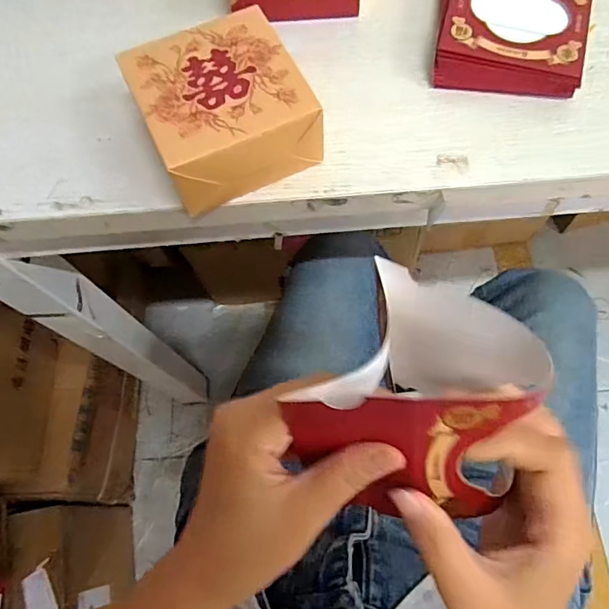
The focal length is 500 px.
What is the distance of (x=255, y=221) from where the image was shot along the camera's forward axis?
1.285 feet

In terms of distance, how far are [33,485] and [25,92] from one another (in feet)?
1.810

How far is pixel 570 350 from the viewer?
496mm

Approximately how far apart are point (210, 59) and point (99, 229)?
141mm

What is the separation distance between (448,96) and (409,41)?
6.3 centimetres

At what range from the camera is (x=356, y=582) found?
1.026 ft

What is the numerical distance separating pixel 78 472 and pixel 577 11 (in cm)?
80.8

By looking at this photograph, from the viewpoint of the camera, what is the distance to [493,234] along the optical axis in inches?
42.48

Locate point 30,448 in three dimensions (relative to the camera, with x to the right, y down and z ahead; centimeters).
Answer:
(-38.1, 20.1, 71.2)

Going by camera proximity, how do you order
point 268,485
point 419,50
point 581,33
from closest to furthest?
point 268,485
point 581,33
point 419,50

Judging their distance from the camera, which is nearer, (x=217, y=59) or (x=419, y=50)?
(x=217, y=59)

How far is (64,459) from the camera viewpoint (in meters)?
0.745

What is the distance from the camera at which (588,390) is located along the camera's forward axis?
1.556 ft

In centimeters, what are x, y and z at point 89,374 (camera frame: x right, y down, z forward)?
(-33.0, 10.9, 78.6)

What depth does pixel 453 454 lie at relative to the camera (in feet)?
0.677

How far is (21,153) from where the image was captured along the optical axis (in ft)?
1.199

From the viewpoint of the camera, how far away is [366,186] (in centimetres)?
34.1

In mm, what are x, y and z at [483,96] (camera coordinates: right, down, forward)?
(132, -152, 362)

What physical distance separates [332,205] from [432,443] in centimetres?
19.8

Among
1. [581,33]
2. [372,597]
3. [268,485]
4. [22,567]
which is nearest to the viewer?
[268,485]

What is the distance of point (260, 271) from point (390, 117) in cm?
58.5
